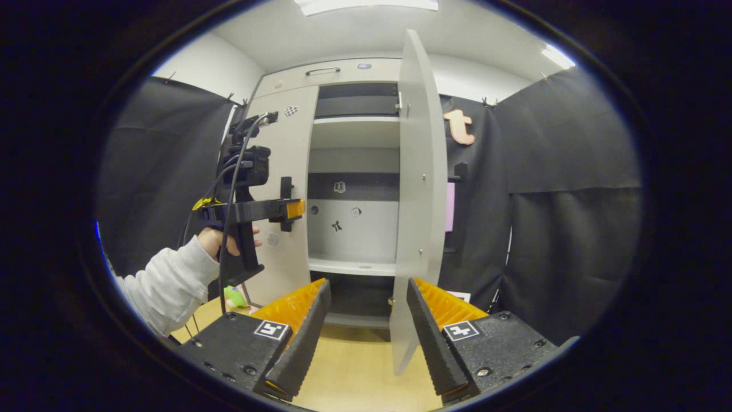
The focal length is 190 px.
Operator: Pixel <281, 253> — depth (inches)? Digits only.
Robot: 18.0
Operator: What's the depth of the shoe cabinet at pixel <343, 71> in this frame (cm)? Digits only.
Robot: 40.7
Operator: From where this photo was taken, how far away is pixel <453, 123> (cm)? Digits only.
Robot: 91.3
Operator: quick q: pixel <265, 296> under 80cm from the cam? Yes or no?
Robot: Yes
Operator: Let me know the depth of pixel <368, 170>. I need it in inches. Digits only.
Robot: 26.6
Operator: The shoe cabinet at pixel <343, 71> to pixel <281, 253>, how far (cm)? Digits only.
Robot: 64.3
